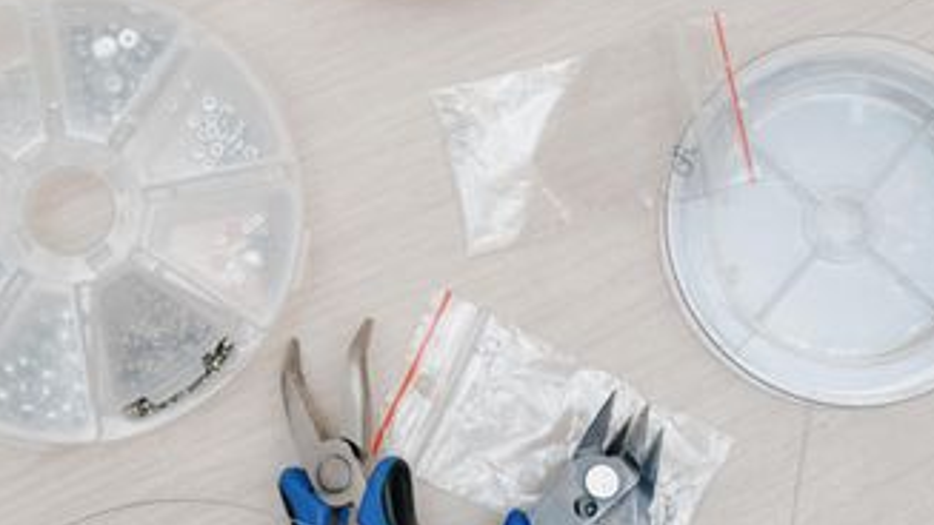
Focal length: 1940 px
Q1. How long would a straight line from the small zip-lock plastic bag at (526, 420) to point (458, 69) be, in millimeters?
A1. approximately 83 millimeters

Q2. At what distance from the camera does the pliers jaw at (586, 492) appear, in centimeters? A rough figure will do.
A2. approximately 43 centimeters

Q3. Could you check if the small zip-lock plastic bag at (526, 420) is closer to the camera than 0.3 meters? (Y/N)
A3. N

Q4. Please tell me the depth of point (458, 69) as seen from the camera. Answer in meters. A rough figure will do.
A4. approximately 0.45 meters

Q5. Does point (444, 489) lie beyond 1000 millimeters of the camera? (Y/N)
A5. N

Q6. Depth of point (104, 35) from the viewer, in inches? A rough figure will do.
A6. approximately 18 inches

